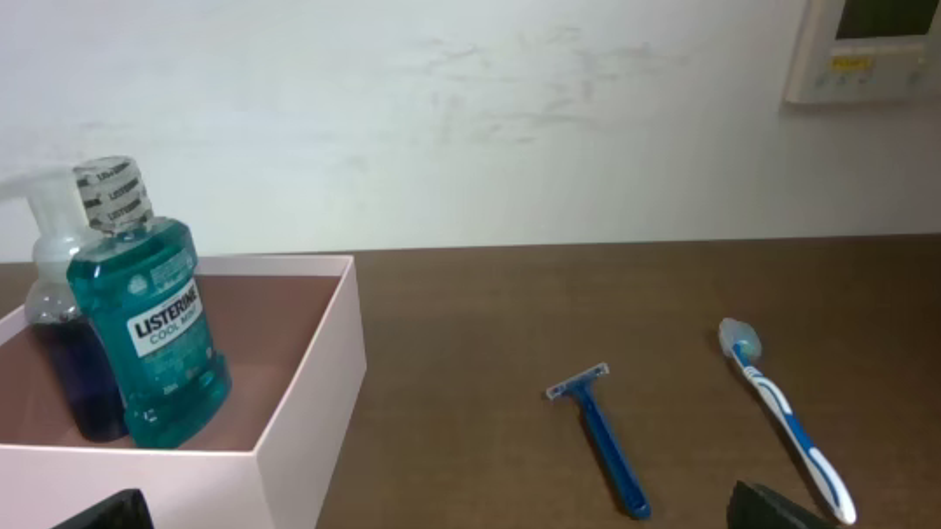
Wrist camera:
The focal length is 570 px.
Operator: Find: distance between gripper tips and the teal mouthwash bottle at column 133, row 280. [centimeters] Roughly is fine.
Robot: roughly 26 centimeters
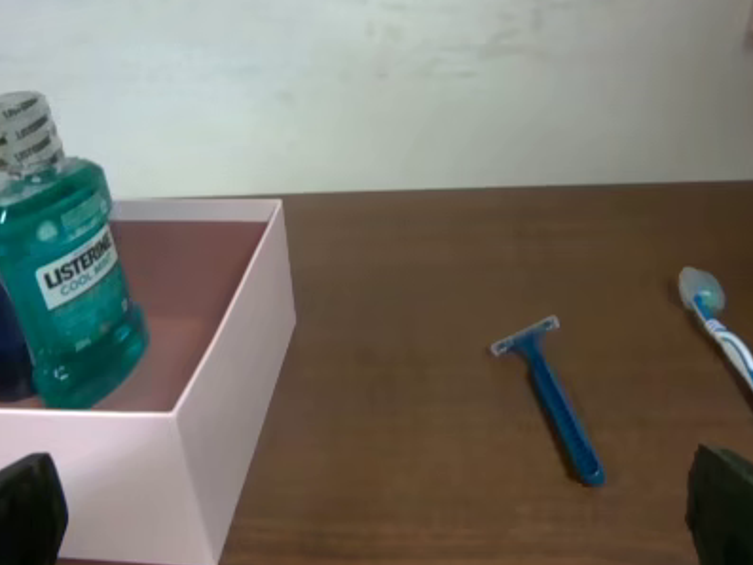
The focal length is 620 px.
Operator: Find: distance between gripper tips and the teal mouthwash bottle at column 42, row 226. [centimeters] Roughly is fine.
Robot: roughly 26 centimeters
